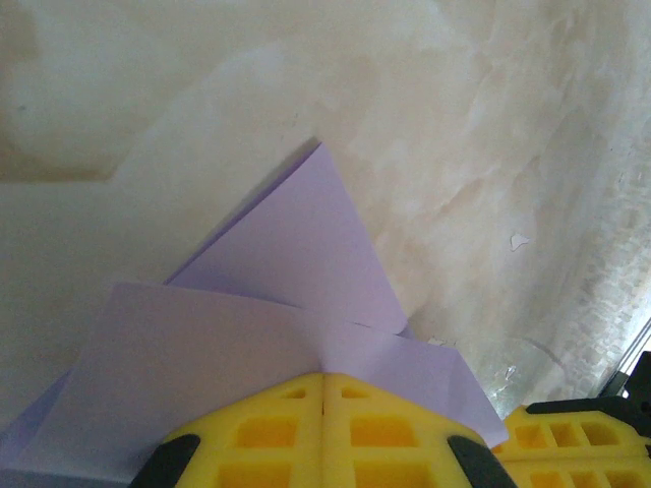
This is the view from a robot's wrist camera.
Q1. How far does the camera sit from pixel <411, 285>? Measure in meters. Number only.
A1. 0.108

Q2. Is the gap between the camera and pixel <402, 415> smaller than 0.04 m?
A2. No

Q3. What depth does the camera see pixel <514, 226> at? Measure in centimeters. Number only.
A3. 13.9

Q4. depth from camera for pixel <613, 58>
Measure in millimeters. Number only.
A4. 154

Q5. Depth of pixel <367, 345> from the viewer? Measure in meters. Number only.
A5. 0.097

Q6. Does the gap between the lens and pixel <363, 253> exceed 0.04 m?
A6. Yes

